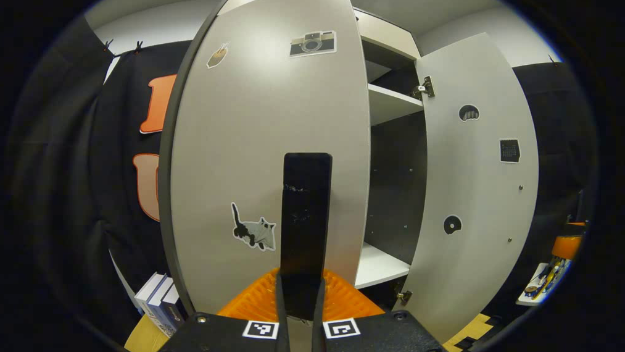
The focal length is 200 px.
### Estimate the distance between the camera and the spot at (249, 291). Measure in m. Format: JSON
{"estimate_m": 0.096}

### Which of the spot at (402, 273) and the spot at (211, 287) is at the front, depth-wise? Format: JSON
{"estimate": "spot at (211, 287)"}

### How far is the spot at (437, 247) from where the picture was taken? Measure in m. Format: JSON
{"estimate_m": 0.302}

